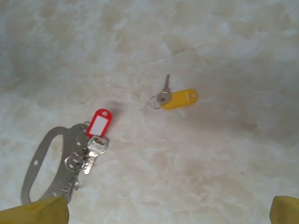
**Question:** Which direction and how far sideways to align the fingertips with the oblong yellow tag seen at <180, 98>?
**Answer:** 16 mm right

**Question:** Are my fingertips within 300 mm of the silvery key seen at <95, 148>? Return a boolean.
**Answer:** true

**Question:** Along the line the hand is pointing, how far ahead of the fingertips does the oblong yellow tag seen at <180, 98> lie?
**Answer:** 190 mm

